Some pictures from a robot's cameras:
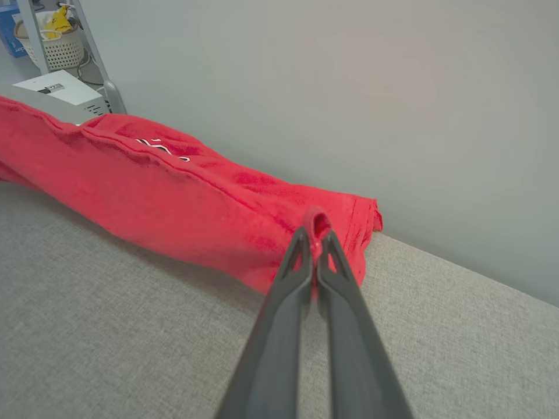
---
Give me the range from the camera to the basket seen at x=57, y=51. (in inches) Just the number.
47.9
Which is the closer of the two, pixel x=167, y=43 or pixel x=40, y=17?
pixel x=167, y=43
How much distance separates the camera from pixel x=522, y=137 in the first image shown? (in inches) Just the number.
11.7
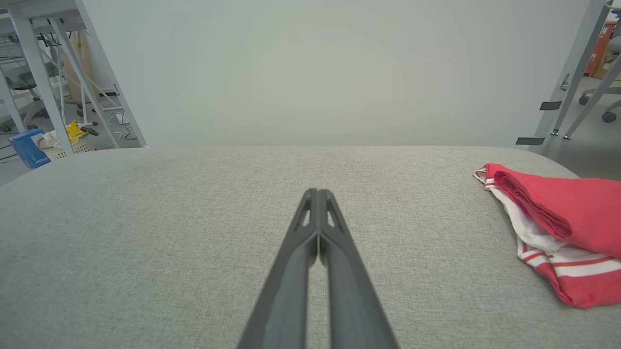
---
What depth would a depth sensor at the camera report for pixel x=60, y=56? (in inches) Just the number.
81.4
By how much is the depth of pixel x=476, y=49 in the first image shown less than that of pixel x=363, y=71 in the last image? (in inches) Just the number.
11.9
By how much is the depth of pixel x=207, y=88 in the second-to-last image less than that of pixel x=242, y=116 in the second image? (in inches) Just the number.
6.4
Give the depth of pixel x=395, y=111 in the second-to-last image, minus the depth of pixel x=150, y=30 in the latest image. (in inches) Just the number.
-9.9
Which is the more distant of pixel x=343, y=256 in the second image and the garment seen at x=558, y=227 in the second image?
garment seen at x=558, y=227 in the second image
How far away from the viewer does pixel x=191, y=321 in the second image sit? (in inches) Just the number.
7.8
